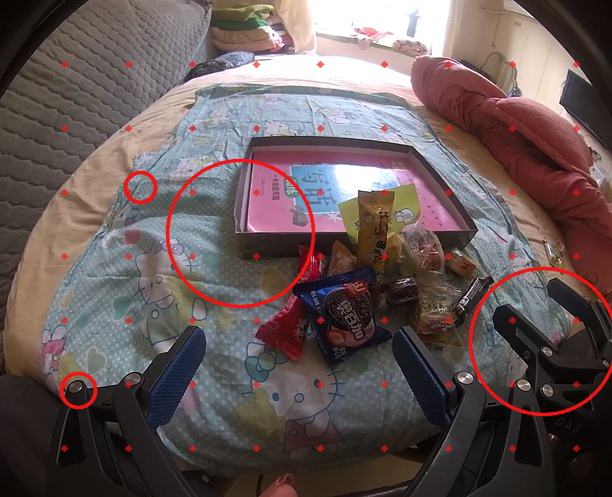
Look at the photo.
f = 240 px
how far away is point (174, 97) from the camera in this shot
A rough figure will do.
560 mm
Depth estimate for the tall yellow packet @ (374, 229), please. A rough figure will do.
184 mm
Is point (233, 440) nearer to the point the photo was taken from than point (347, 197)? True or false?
true
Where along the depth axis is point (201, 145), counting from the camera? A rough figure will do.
379 mm
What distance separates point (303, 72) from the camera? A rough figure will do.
789 mm
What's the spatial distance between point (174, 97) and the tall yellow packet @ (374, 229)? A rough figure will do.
804 mm
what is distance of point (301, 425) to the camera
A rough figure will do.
149 mm
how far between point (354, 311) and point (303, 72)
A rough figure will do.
1062 mm
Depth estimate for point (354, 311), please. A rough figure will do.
177 mm
